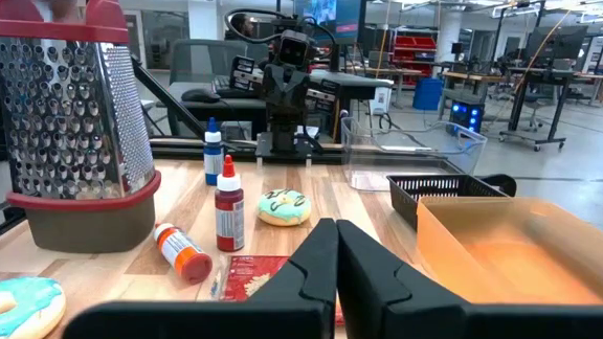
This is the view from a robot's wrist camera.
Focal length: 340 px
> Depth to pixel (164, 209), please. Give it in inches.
roughly 20.7 in
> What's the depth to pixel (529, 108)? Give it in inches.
roughly 209.8 in
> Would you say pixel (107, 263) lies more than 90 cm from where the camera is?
no
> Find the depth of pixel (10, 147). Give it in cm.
roughly 36.6 cm
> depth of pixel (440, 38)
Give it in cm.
roughly 511.8 cm
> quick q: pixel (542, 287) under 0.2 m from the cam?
no
